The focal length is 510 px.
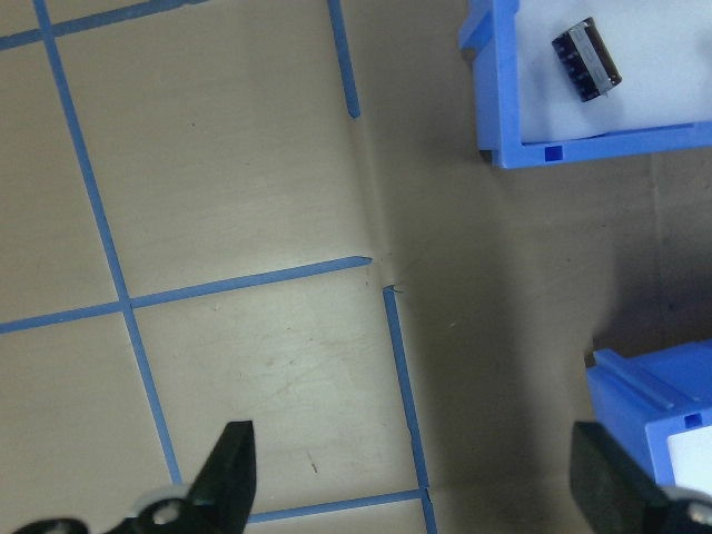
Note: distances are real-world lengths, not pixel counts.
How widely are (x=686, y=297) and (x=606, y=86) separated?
0.612 ft

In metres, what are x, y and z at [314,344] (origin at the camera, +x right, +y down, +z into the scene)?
(-0.040, 0.066, 0.444)

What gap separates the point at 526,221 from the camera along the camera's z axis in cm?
41.6

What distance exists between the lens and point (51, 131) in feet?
1.368

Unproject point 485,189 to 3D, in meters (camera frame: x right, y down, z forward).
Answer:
(0.100, -0.062, 0.412)

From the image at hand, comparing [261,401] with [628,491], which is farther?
[261,401]

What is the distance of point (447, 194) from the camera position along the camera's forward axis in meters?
0.414

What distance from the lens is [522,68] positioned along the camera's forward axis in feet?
1.277

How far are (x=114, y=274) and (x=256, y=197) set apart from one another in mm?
141

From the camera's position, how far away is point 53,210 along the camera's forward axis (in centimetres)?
43.0

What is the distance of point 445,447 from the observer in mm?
458

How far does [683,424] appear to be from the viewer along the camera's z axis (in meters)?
0.336

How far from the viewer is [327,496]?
47.3 cm

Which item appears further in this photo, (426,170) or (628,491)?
(426,170)

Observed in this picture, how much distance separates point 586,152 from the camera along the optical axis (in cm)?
33.6

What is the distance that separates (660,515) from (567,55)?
0.361 metres

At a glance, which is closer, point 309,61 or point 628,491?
point 628,491

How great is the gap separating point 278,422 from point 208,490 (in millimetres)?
364

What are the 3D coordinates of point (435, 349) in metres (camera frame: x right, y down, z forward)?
(0.064, 0.071, 0.440)

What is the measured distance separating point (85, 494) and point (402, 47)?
0.488 meters

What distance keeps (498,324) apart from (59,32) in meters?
0.423
